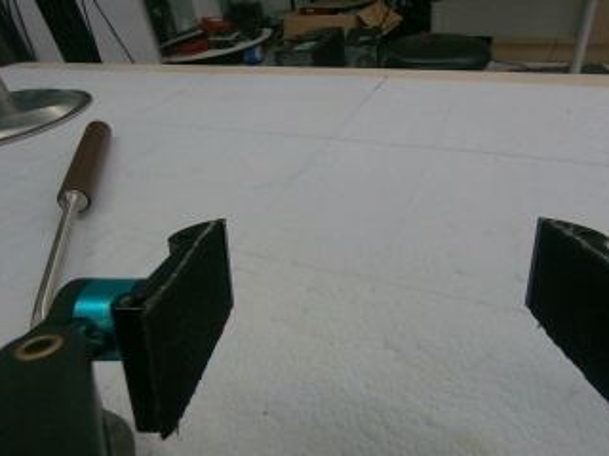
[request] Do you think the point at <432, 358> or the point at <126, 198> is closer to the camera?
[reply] The point at <432, 358> is closer.
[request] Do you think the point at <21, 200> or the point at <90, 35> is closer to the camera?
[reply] The point at <21, 200> is closer.
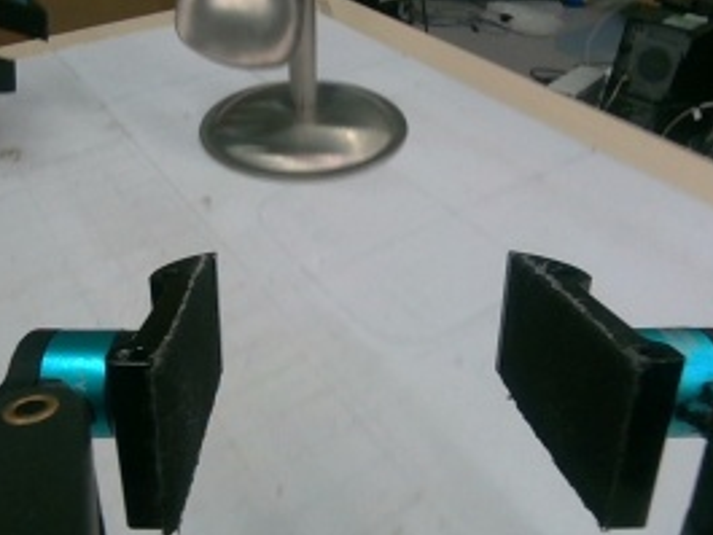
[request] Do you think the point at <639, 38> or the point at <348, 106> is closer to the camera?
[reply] The point at <348, 106> is closer.
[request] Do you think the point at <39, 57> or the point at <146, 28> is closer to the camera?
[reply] The point at <39, 57> is closer.
